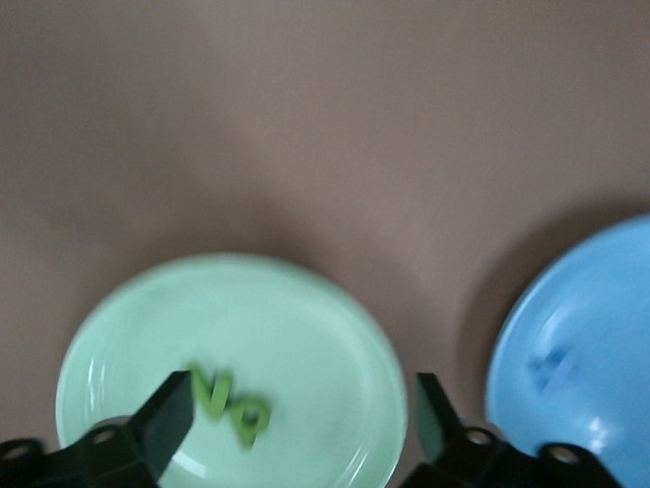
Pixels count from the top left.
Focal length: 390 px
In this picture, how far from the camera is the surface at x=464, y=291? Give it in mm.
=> 240 mm
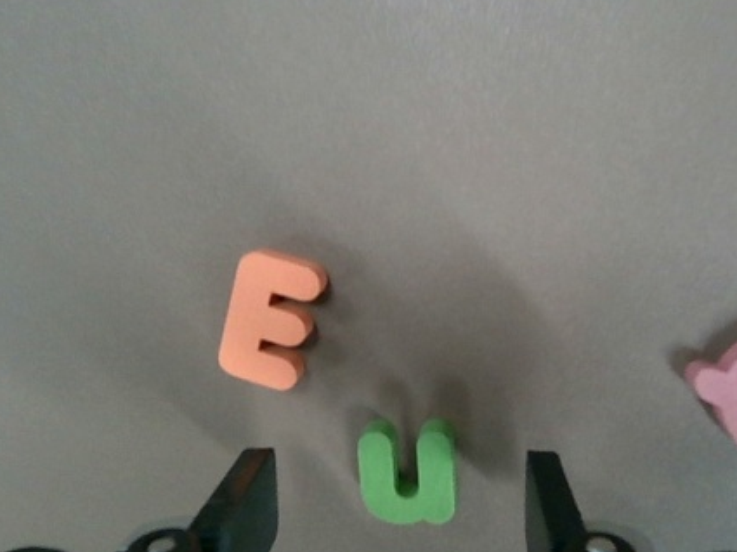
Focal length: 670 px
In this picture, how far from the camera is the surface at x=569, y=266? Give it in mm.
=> 156 mm
